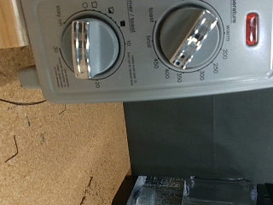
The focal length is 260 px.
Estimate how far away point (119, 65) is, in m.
0.169
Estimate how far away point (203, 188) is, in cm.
55.9
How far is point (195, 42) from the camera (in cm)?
14.6
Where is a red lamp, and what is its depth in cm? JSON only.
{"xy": [253, 30], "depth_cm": 15.8}
